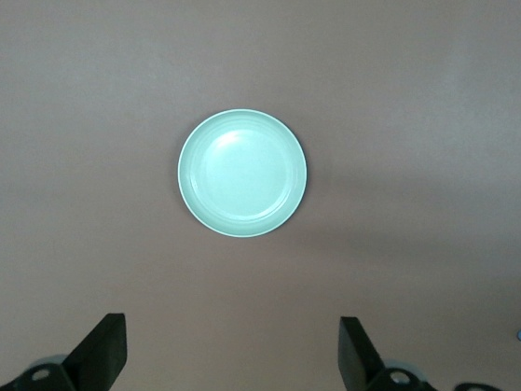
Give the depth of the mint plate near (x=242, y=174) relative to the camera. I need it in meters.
around 0.580 m

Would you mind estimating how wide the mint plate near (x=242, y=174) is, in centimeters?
around 20.0 cm

